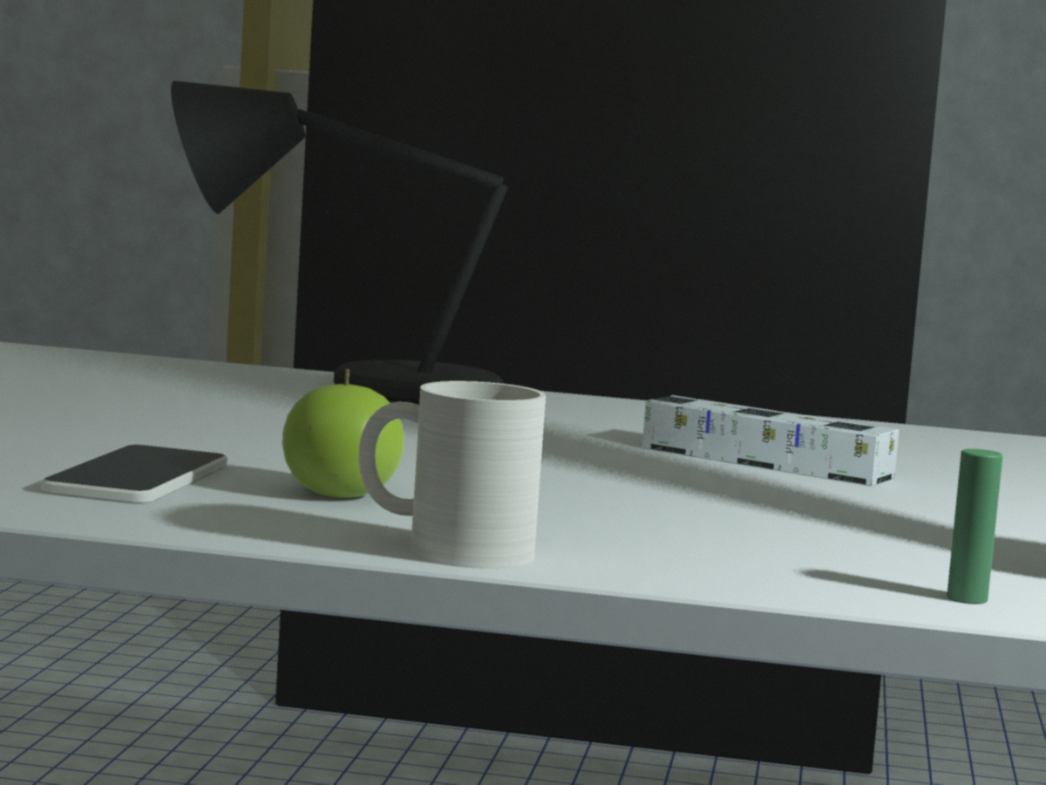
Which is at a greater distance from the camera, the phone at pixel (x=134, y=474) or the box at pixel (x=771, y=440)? That would be the box.
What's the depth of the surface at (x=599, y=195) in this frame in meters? It's roughly 2.77 m from the lens.
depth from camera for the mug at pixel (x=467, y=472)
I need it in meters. Around 1.17 m.
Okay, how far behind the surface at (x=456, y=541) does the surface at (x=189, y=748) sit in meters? About 1.56 m.
